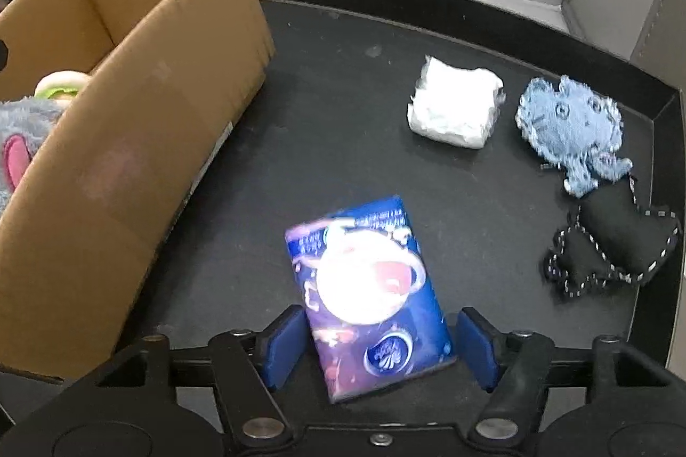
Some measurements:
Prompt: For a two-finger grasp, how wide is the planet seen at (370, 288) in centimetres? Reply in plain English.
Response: I'd estimate 3.4 cm.

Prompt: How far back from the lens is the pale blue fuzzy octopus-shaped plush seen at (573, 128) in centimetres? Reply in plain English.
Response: That's 18.3 cm.

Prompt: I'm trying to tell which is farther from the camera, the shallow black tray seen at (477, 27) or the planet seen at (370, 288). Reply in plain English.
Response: The shallow black tray, I'd say.

